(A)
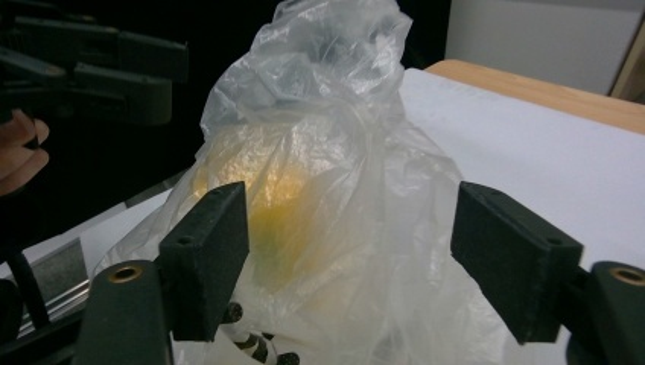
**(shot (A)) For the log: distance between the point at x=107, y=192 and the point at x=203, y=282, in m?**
1.212

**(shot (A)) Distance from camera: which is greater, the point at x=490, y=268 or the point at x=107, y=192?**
point at x=107, y=192

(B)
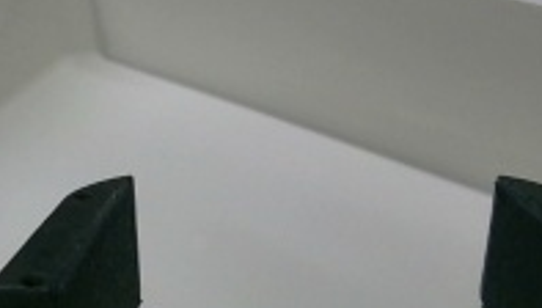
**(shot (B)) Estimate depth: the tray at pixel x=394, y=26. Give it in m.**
0.230

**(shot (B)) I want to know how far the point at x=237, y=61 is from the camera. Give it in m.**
0.278

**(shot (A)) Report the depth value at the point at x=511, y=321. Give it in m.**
0.077

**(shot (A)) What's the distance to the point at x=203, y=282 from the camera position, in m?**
0.068

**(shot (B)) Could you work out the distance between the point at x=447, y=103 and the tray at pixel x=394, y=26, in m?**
0.036

